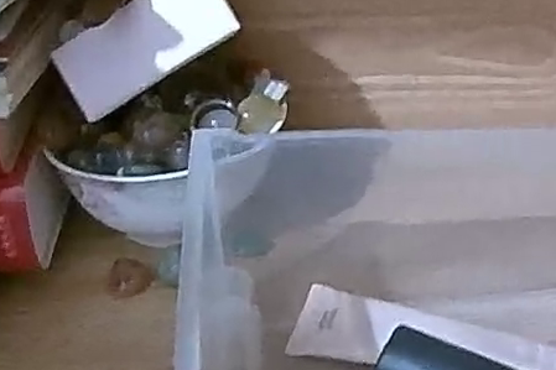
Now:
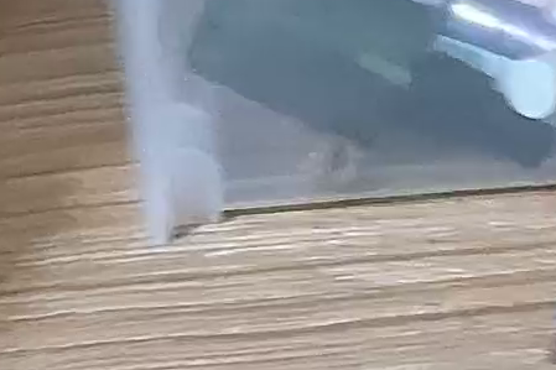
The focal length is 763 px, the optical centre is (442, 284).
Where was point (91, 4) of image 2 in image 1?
[137, 353]
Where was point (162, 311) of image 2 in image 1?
out of view
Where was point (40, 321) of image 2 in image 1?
out of view
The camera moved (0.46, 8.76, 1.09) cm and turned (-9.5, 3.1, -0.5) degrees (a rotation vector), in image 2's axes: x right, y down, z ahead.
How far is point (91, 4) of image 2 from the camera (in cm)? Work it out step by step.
Match in image 1: (137, 353)
Lens distortion: too large to triangulate
Estimated depth: about 25.6 cm
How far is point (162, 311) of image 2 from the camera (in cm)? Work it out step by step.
Match in image 1: out of view, so can't triangulate
Estimated depth: about 16.2 cm
